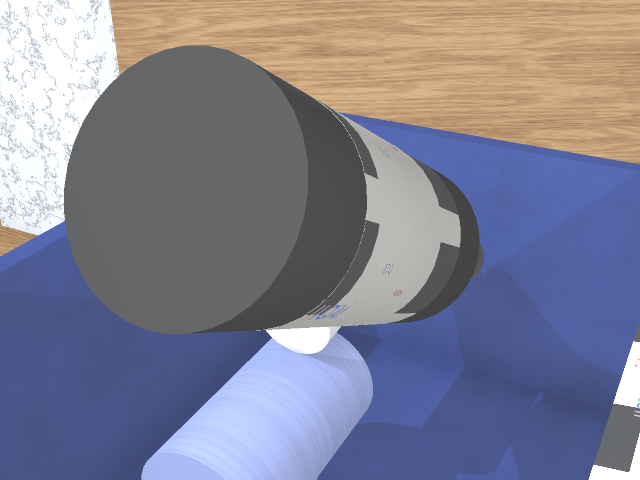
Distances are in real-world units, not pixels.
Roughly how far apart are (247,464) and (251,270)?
170mm

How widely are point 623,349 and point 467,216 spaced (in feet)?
0.666

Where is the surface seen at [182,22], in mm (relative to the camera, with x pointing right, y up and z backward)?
(-520, 822, -2920)

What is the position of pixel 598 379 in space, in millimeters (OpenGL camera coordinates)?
(180, -90, -498)

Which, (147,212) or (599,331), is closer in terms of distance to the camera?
(147,212)

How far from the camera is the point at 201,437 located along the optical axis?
1.119 ft

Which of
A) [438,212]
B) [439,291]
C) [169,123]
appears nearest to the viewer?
[169,123]

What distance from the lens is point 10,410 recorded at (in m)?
0.363

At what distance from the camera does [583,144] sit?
126.16 inches

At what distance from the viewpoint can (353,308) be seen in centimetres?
25.4

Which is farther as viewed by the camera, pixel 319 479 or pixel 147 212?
pixel 319 479

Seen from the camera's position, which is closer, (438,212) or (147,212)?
(147,212)

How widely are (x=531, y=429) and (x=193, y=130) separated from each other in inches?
14.36

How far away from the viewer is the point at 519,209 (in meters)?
0.474

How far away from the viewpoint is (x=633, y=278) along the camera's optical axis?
458 mm

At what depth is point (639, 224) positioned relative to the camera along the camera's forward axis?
0.442m

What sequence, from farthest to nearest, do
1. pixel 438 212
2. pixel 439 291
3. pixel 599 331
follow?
1. pixel 599 331
2. pixel 439 291
3. pixel 438 212

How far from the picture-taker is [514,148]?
46.1cm

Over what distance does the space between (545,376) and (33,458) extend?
0.323m

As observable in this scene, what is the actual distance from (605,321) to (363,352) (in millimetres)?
170

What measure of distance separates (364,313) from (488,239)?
0.242 meters

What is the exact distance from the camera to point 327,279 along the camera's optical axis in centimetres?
21.5

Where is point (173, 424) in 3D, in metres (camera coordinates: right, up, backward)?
(-0.093, -0.117, -0.491)
